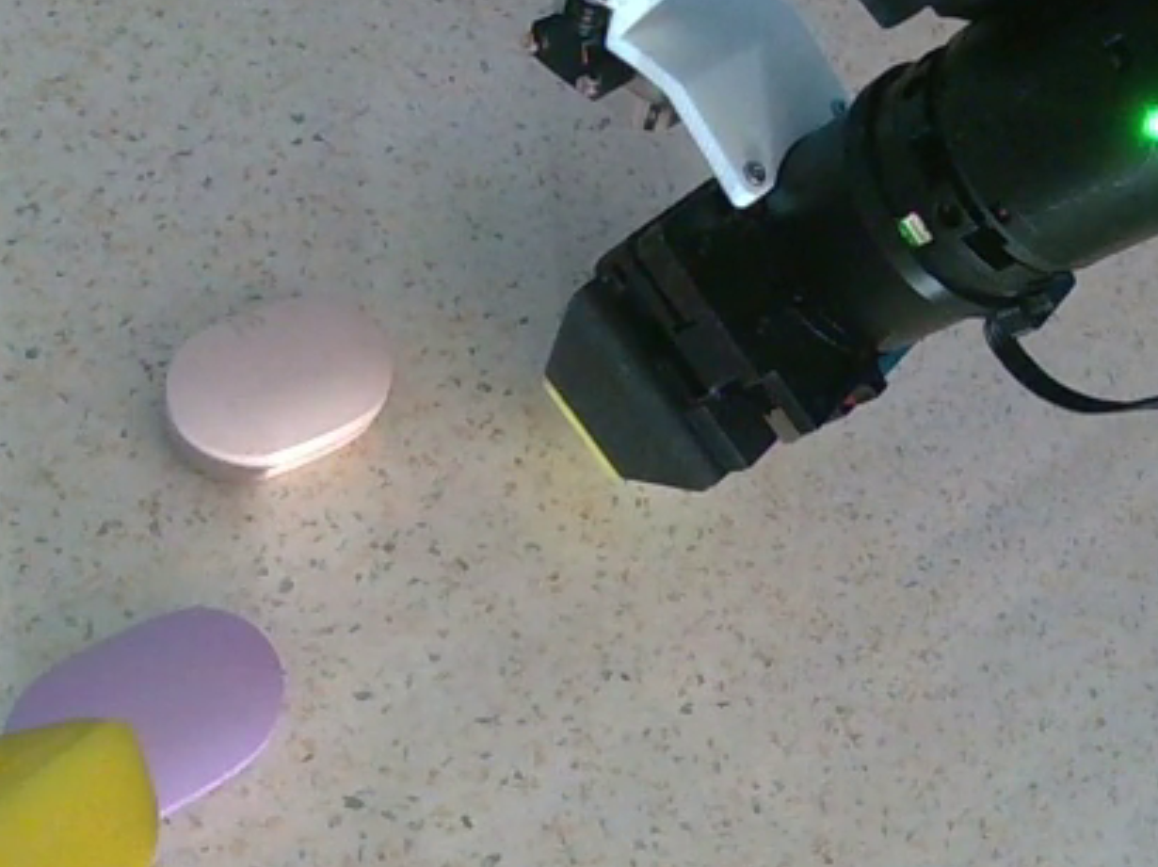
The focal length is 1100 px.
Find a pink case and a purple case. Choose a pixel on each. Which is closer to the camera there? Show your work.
Pink case: pixel (281, 388), depth ≈ 28.4 cm
Purple case: pixel (159, 701), depth ≈ 24.2 cm
Comparison: 24.2 < 28.4
Closer: purple case
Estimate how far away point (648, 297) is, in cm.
26.4
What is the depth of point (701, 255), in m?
0.25
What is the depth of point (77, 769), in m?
0.08
